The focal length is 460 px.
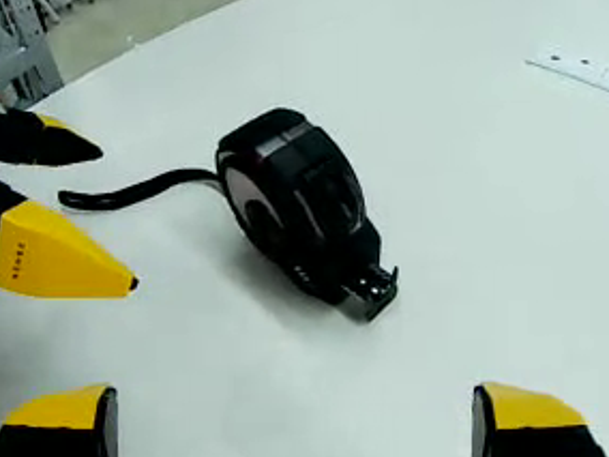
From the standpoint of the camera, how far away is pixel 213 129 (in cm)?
38.1

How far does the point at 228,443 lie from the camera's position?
0.643ft

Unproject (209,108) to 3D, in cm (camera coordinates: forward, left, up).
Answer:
(41.0, 9.0, 11.2)

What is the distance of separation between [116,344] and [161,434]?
0.213 feet

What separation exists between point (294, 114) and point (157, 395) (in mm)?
162

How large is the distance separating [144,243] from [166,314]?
0.065 meters

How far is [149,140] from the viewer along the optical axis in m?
0.386

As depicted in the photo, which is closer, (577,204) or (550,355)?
(550,355)

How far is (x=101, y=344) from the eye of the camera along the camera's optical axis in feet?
0.795

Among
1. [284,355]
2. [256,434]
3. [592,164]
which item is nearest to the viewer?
[256,434]

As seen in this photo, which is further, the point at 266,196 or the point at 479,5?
the point at 479,5

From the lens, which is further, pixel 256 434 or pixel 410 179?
pixel 410 179

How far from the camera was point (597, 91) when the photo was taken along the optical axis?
0.347 metres

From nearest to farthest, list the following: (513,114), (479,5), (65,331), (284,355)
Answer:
(284,355) → (65,331) → (513,114) → (479,5)

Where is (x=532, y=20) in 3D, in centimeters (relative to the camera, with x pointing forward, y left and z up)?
(46.7, -28.5, 24.9)

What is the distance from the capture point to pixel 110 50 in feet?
8.425

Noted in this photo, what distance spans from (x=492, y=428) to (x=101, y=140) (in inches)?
16.41

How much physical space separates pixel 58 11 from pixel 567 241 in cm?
476.7

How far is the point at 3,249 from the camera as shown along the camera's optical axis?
116mm

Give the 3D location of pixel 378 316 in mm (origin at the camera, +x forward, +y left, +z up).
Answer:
(234, -39, -47)

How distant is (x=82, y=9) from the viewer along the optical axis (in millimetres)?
3597

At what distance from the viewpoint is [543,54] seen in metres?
0.401

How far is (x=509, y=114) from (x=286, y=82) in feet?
0.690
